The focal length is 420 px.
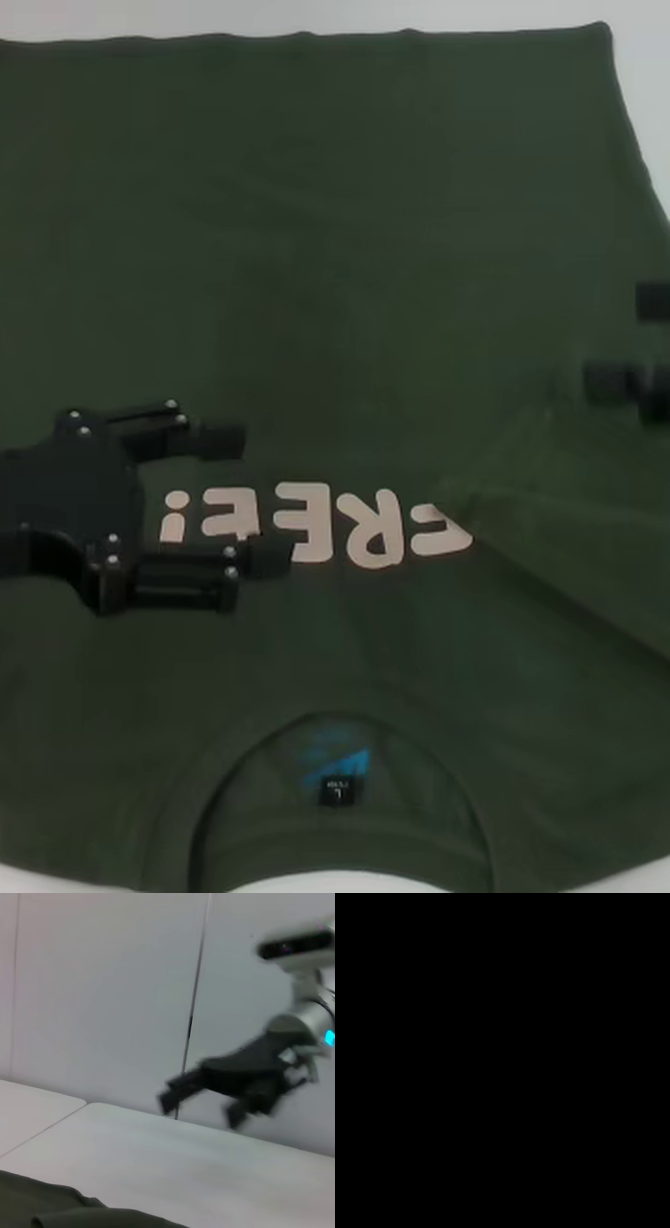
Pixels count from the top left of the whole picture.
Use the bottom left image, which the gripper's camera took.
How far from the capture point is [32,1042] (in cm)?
91.0

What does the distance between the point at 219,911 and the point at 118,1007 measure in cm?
26.2

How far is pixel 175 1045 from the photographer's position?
2.746ft

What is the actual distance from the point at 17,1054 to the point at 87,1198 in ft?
1.639

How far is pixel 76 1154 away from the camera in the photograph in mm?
643

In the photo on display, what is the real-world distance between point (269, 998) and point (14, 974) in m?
0.518

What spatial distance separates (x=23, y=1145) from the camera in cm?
64.9

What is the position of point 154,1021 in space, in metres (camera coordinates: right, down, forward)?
(-0.026, -0.077, 0.838)

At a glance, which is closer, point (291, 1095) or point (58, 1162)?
point (58, 1162)

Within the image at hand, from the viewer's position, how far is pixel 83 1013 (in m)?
0.870

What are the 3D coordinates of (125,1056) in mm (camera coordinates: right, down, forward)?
(-86, -8, 867)

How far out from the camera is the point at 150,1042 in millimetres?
848

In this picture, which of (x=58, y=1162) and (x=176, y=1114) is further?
(x=176, y=1114)

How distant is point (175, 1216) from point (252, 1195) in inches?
5.29

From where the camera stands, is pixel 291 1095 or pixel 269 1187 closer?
pixel 269 1187

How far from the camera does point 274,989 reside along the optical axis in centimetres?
77.6

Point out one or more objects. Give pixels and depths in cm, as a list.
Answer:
- shirt (3, 1200): 49.9 cm

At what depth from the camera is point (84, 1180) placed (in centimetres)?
57.4
